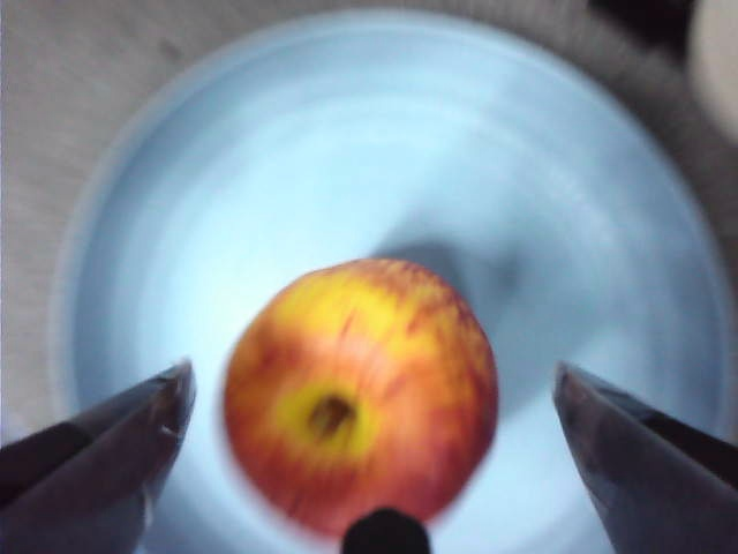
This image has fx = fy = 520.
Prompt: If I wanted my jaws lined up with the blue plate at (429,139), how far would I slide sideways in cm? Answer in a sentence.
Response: The sideways correction needed to align the end effector with the blue plate is 1.6 centimetres right.

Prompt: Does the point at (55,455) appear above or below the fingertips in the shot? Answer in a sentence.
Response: The point at (55,455) appears below the fingertips in the shot.

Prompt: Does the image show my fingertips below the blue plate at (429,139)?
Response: Yes.

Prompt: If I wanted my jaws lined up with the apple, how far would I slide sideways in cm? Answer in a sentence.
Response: The sideways correction needed to align the end effector with the apple is 0.4 centimetres left.

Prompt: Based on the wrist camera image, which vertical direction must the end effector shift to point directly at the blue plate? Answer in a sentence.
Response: In this camera frame, the fingers aim at the blue plate once they move up.

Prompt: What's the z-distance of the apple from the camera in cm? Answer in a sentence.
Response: The distance from the camera to the apple is 10.5 centimetres.

